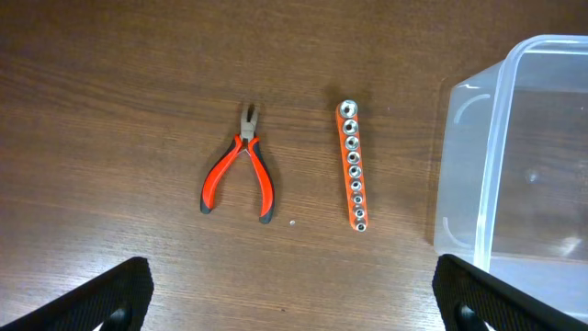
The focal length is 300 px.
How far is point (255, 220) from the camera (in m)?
0.295
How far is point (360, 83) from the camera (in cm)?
28.1
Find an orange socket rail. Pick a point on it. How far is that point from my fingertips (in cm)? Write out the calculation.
Where the fingertips would meet: pixel (291, 271), depth ~ 9.5 cm
Orange socket rail: pixel (345, 113), depth ~ 26.5 cm
Ahead = object depth - fingertip depth = 26.5 - 9.5 = 17.0 cm
Right of the fingertips ~ 4.6 cm
Down from the fingertips ~ -8.0 cm
Total distance = sqrt(ahead**2 + right**2 + down**2) = sqrt(17.0**2 + 4.6**2 + (-8.0)**2) = 19.3 cm
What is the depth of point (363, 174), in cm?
28.7
